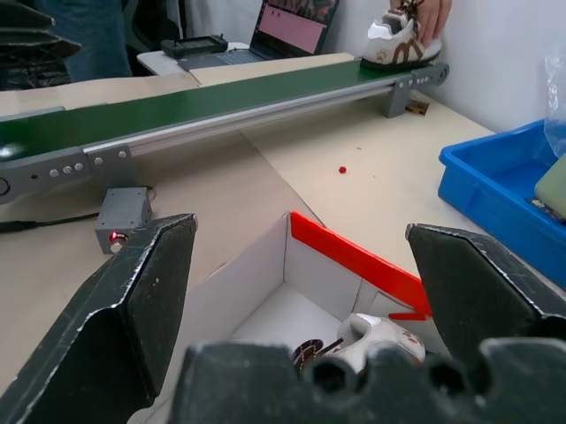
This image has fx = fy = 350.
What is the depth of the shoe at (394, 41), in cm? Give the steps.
Actual span: about 9.1 cm
Opposite edges: (382, 20), (410, 68)
Span in the image = sqrt((410 - 382)^2 + (68 - 20)^2) = 56 px
Depth = focal length * actual span / span in the image = 350 * 9.1 / 56 = 56.9 cm
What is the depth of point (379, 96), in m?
0.658
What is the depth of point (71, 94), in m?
0.566
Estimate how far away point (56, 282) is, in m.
0.295
